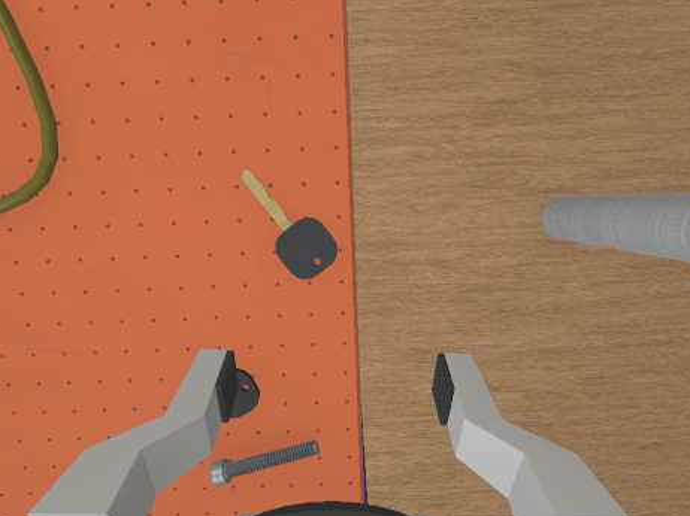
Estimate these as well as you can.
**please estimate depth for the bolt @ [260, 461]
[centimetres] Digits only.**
21.8

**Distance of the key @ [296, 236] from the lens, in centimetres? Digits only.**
20.7

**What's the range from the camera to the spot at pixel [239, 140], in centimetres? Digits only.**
20.5

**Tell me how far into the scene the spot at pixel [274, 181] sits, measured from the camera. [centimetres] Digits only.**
20.8

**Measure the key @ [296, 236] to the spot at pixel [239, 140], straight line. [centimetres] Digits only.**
5.1

